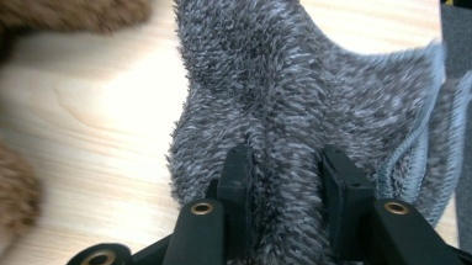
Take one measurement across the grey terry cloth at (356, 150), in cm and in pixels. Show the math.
Physical span ≈ 12.4 cm
Opposite edges: (173, 143), (461, 155)
Span in pixels = √((461 − 173)² + (155 − 143)²) = 288 px
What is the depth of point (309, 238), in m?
0.09
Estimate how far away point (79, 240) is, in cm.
11.7
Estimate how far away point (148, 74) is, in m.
0.15
